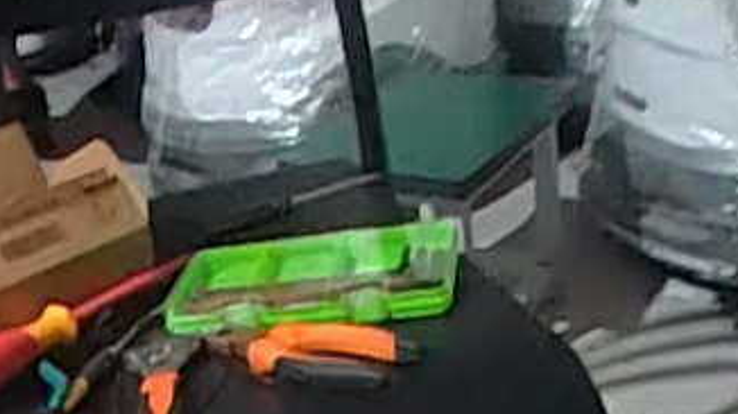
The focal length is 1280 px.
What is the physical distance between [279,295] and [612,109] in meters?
1.10

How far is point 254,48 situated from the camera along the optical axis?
182.3 centimetres

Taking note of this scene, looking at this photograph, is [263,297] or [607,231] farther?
[607,231]

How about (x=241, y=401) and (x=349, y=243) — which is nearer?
(x=241, y=401)

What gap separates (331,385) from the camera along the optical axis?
0.75 m

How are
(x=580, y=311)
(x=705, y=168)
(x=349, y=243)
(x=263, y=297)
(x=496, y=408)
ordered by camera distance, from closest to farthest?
(x=496, y=408) → (x=263, y=297) → (x=349, y=243) → (x=705, y=168) → (x=580, y=311)

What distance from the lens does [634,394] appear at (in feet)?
5.19

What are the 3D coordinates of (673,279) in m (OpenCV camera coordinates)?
(0.420, 0.100, 1.779)

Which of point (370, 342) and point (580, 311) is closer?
point (370, 342)

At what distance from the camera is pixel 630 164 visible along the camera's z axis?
1.69m

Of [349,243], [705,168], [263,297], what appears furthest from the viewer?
[705,168]

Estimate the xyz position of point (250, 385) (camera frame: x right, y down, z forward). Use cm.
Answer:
(-7.3, 10.9, 77.6)

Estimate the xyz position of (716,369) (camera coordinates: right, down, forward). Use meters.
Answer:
(0.440, 0.207, 1.632)

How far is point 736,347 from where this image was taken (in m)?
1.66

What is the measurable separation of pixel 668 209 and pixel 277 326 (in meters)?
1.04

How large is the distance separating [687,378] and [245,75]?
0.77 metres

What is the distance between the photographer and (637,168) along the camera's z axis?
5.525ft

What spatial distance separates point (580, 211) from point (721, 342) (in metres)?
0.29

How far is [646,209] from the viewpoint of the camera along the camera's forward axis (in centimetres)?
174.5

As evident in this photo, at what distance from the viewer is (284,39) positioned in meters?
2.04

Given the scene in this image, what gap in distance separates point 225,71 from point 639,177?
64.7 centimetres

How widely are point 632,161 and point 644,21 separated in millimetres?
272

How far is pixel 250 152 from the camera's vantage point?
1.86 m
